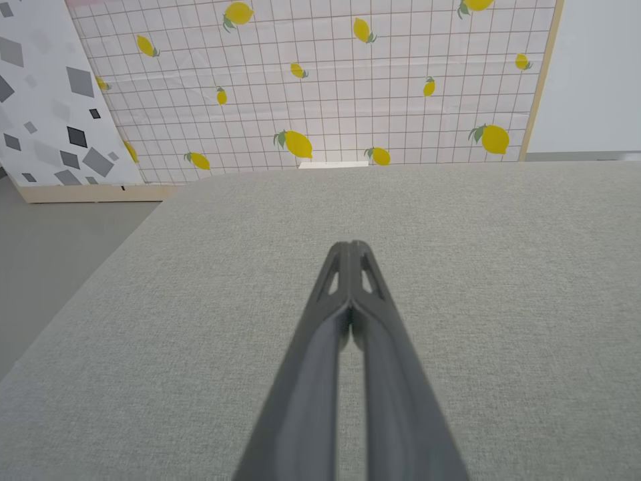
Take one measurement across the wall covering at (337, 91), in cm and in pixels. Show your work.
True size ≈ 122.7 cm
Edges: (103, 91), (534, 91)
Apparent size = 534 − 103 = 431 px
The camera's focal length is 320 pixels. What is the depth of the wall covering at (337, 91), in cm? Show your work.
Depth = focal length × true size ÷ apparent size = 320 × 122.7 ÷ 431 = 91.1 cm
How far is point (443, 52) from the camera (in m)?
0.82
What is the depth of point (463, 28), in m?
0.79
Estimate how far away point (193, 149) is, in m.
1.03
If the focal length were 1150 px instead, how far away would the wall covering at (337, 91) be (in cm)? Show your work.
Depth = focal length × true size ÷ apparent size = 1150 × 122.7 ÷ 431 = 327.4 cm
